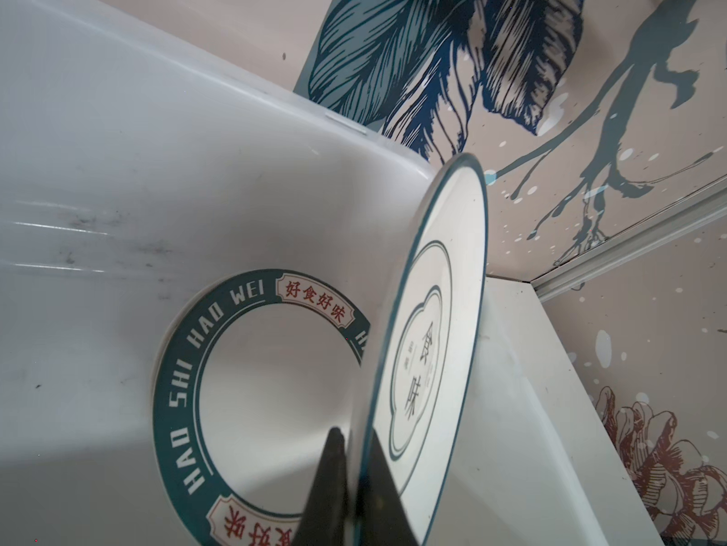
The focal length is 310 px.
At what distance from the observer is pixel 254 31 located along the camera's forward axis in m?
0.183

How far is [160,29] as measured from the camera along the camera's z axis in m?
0.167

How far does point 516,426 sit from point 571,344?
0.570 metres

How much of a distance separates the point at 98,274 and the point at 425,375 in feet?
0.767

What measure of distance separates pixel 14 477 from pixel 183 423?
3.37 inches

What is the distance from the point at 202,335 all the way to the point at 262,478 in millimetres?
86

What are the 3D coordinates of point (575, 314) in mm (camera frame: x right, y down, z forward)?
(437, 79, 659)

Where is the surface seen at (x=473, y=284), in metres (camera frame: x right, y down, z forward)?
(0.069, 0.007, 0.196)

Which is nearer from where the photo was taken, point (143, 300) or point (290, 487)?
point (290, 487)

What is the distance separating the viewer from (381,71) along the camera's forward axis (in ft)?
0.749

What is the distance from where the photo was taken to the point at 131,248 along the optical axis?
0.229 meters

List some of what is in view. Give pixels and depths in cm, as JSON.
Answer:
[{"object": "green-rimmed plate", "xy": [180, 378], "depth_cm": 17.1}]

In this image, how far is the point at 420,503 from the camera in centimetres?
16.4

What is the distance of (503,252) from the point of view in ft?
1.796

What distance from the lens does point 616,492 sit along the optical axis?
47.8 centimetres

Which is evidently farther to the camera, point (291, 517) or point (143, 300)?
point (143, 300)

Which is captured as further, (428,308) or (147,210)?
(147,210)

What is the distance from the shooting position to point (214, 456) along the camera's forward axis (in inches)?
6.55
